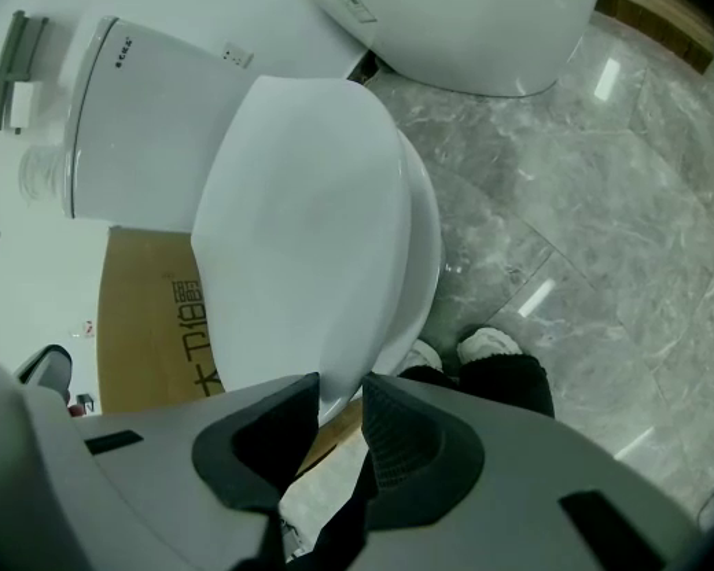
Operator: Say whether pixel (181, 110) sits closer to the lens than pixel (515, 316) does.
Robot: Yes
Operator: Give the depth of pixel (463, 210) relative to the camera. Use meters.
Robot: 0.470 meters
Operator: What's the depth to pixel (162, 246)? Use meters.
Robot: 0.493 meters
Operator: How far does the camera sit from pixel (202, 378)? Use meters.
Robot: 0.351 meters
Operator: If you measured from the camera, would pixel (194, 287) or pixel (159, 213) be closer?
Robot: Pixel (159, 213)
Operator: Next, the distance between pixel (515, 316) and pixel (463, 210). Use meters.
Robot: 0.279 meters
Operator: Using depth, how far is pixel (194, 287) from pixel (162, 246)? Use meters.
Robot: 0.204 meters
